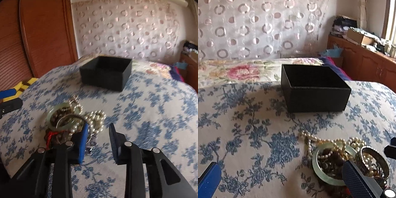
camera depth of the floral pillow located at x=238, y=72 = 1.15 m.
depth at the spot at x=376, y=75 = 1.50 m.
the spot at x=300, y=8 depth value = 1.89 m.
the spot at x=294, y=141 or the low wooden cabinet located at x=387, y=66 farther away = The low wooden cabinet located at x=387, y=66.
depth order the spot at x=215, y=52 vs the spot at x=372, y=155 - farther = The spot at x=215, y=52.
distance camera to the spot at x=242, y=55 = 2.00 m.
